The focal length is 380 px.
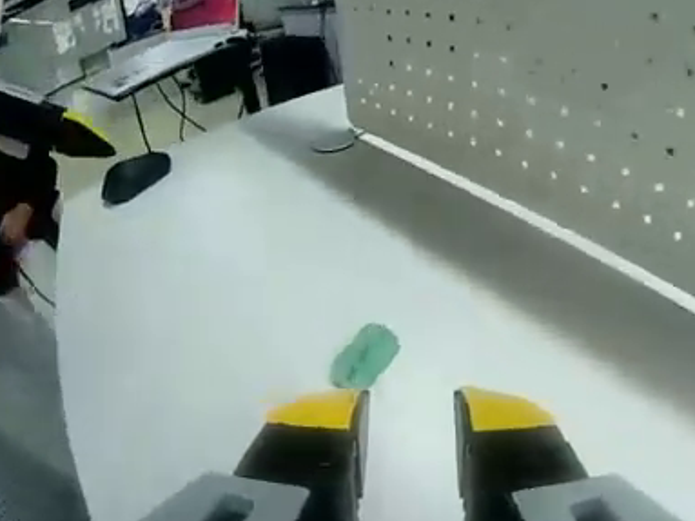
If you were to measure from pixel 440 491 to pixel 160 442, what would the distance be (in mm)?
153

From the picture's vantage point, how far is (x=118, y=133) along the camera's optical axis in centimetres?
288.9

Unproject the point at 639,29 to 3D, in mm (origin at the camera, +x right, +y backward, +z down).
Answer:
(157, -136, -123)

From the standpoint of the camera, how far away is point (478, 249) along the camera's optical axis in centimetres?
27.1

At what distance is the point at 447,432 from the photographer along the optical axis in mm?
177

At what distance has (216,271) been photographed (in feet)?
0.956

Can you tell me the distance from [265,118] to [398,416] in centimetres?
46.6

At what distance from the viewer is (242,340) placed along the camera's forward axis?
0.785 ft

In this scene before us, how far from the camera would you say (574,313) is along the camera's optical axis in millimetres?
214

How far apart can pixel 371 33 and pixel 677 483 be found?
42.6cm

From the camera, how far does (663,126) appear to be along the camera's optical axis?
15.5cm

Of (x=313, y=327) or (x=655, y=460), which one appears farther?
(x=313, y=327)

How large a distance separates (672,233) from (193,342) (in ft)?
1.056

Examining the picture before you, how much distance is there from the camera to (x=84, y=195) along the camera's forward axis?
0.434 metres

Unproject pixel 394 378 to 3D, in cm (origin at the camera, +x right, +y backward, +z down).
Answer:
(2.5, -20.6, 6.6)

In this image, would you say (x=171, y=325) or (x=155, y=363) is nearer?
(x=155, y=363)

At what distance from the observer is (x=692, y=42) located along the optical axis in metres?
0.113

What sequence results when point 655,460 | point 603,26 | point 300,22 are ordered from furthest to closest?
point 300,22
point 603,26
point 655,460

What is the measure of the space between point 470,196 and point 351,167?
5.09 inches

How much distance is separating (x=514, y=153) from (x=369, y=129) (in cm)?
19.2

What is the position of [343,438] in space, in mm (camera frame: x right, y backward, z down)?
(-2, -80, 40)

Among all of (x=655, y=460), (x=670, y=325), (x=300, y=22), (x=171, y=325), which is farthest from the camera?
(x=300, y=22)

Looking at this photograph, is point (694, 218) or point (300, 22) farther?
point (300, 22)
